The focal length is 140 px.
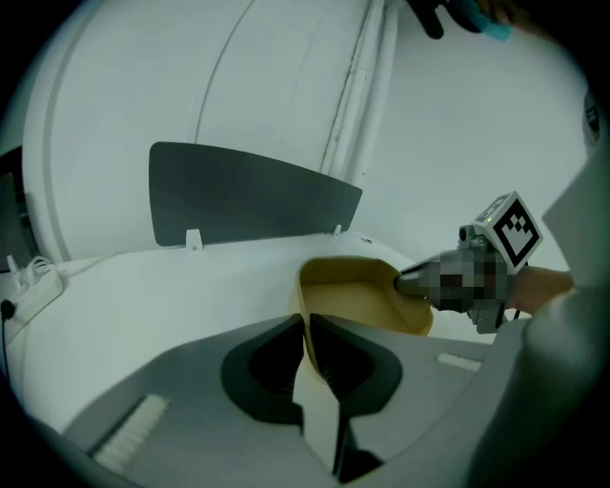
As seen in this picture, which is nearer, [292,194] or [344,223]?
[292,194]

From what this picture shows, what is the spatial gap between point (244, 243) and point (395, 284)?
0.398 meters

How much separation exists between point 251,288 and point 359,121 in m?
0.928

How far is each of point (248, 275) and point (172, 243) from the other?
0.214 metres

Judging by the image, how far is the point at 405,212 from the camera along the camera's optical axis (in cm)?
70.7

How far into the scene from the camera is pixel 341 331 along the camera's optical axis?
0.248 ft

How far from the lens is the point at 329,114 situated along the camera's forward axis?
0.505 m

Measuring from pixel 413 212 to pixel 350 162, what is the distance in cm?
44.4

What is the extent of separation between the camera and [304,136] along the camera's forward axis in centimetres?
49.7

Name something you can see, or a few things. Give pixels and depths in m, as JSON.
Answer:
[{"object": "container", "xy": [357, 296], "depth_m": 0.173}, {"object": "dark grey panel", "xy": [248, 195], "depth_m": 0.357}]

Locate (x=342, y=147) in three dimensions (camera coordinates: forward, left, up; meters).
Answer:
(0.518, -0.154, 0.397)

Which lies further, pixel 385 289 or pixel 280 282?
pixel 280 282

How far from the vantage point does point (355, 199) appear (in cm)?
68.8

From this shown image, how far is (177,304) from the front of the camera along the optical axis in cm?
18.7

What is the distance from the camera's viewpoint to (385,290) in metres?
0.185

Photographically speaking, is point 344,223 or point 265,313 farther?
point 344,223

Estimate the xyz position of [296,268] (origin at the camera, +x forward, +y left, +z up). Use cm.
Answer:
(38.3, 2.3, -6.7)

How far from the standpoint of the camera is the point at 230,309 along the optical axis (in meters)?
0.221
